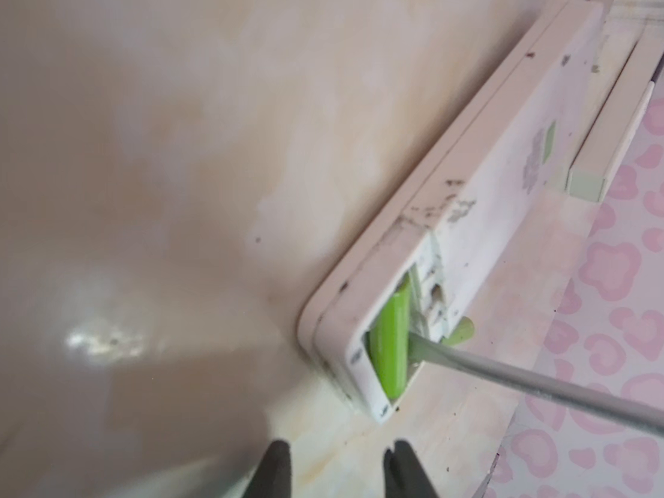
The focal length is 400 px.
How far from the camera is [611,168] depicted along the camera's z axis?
280 mm

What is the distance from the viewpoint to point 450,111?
0.113 meters

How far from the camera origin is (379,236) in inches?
3.73

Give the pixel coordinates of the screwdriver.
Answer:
(651,422)

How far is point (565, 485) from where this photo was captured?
0.662 meters

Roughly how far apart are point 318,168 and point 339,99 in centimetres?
1.3

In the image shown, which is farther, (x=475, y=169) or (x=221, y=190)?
(x=475, y=169)

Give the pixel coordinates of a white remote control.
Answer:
(495,173)

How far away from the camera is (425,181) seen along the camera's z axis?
0.101 m

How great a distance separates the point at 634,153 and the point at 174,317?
77.9 cm

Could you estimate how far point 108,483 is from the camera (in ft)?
0.219

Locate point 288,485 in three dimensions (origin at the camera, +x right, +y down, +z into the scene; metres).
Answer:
(-0.009, 0.048, 0.089)

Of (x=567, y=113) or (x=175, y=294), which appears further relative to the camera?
(x=567, y=113)

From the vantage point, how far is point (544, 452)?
2.235 feet

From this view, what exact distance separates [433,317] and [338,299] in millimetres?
40

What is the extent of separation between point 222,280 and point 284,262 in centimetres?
1.5

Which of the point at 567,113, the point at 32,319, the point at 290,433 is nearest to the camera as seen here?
the point at 32,319

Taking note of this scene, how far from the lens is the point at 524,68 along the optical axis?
0.380ft

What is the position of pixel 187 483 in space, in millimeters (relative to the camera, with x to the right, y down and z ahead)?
(-29, 43, 82)
